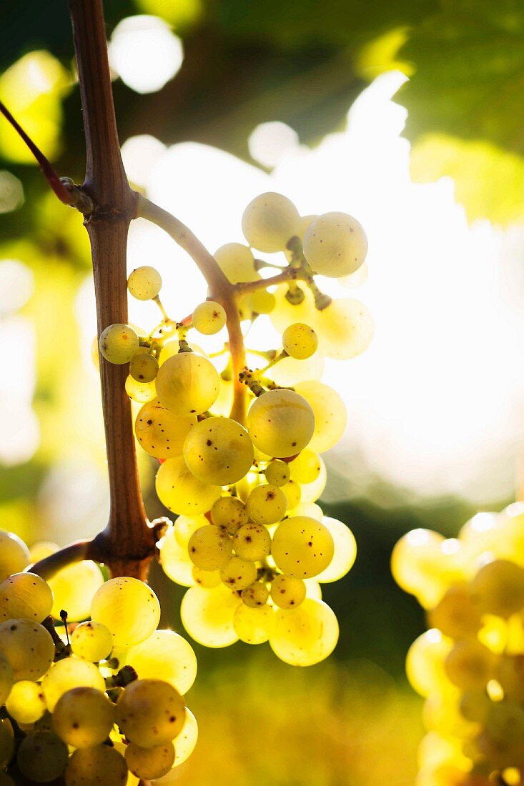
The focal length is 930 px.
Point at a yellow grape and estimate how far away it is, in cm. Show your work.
Pixel: (126, 610)
Edge pixels: (106, 581), (146, 638)
Span in the image = √((146 - 106)² + (638 - 581)²) = 70 px
Physical span ≈ 1.4 cm
Depth = focal length × physical span / span in the image = 930 × 1.4 / 70 = 18.6 cm
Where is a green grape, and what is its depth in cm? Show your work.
Pixel: (324, 414)
Edge pixels: (315, 381), (331, 446)
Span in the image = √((331 - 315)² + (446 - 381)²) = 67 px
Physical span ≈ 1.6 cm
Depth = focal length × physical span / span in the image = 930 × 1.6 / 67 = 22.2 cm
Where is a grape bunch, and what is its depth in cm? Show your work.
Pixel: (252, 432)
Edge pixels: (244, 641), (260, 196)
Span in the image = √((260 - 244)² + (641 - 196)²) = 445 px
Physical span ≈ 9.9 cm
Depth = focal length × physical span / span in the image = 930 × 9.9 / 445 = 20.7 cm
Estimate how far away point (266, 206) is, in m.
0.220
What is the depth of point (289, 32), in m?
0.294
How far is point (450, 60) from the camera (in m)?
0.273
